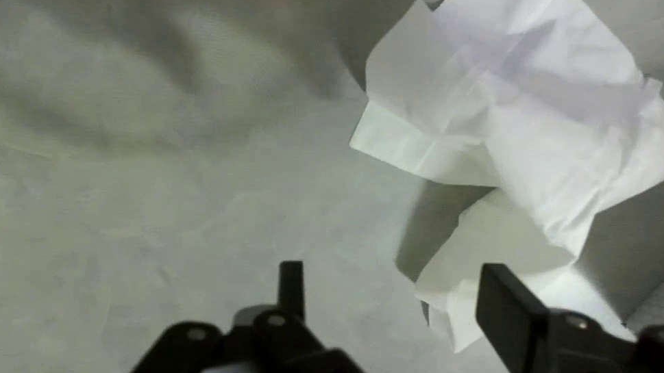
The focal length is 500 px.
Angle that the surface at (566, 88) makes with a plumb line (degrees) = 24
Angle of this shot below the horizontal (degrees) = 73
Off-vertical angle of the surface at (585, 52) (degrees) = 75
